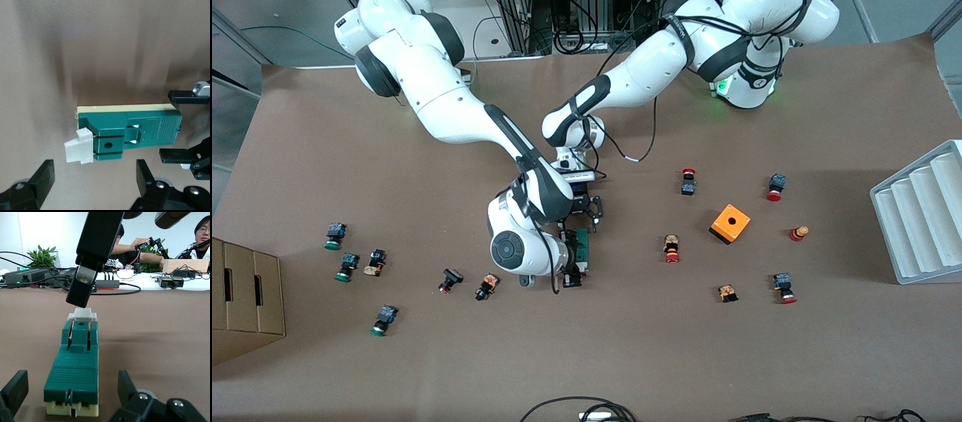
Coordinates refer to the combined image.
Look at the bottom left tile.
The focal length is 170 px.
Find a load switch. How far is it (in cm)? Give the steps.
Location: (73, 363)
Opposite edges: (53, 362), (98, 362)
Size in pixels = 98 - 53 = 45 px
True size ~ 4.4 cm
Distance from the camera = focal length * true size / size in pixels = 170 * 4.4 / 45 = 16.6 cm
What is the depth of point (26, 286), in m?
0.673
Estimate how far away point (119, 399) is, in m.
0.160
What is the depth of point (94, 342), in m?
0.193
